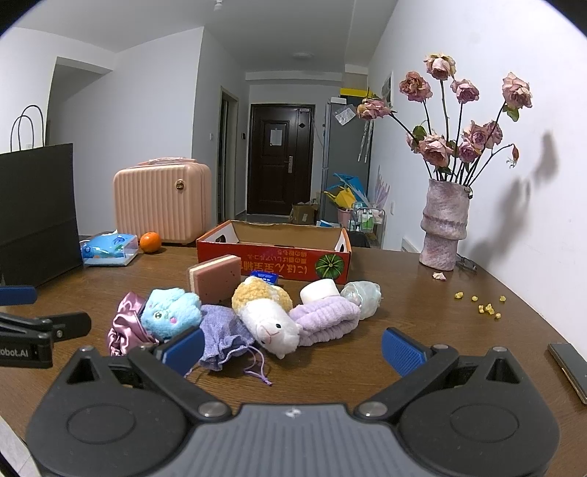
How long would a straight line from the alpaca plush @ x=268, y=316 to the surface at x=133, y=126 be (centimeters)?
I get 340.2 cm.
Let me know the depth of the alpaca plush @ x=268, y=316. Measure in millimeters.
About 321 mm from the camera.
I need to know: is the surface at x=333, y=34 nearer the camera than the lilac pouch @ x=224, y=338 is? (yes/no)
No.
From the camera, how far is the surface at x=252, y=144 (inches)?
Estimated at 183.0 in.
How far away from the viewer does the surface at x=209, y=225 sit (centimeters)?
The surface at x=209, y=225 sits about 82.1 cm away.
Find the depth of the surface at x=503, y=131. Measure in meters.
Maybe 0.560 m.
